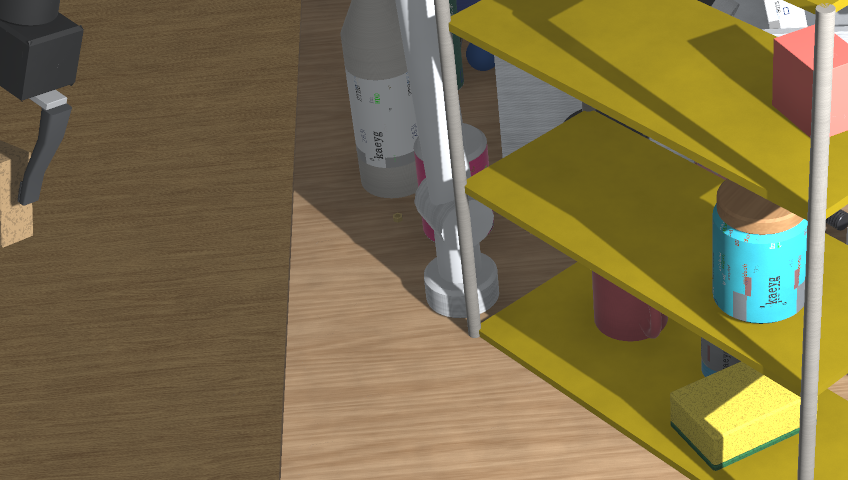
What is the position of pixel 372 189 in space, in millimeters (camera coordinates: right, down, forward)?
(-55, -54, 2011)

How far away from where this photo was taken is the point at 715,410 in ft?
5.363

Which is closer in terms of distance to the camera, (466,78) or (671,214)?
(671,214)

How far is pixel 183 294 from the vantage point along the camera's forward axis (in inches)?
125.66

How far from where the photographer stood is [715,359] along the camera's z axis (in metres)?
1.703

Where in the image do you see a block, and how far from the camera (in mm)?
[799,80], 1406 mm

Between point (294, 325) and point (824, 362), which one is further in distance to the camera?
point (294, 325)

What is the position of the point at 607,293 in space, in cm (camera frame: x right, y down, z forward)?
(17.1, 5.0, 175.2)

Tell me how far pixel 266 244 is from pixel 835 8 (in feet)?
6.959

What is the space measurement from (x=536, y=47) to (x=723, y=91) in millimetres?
167

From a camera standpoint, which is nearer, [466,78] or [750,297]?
[750,297]

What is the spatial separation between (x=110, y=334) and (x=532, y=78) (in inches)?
54.64

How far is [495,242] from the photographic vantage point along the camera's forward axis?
1.930 m

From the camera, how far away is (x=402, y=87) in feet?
6.328

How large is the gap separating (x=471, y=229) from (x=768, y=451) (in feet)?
1.147

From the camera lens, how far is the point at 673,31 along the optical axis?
1557mm

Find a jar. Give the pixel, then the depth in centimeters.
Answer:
(757, 256), 147.0 centimeters

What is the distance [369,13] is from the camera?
1.885m

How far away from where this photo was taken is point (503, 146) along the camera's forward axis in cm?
198.9
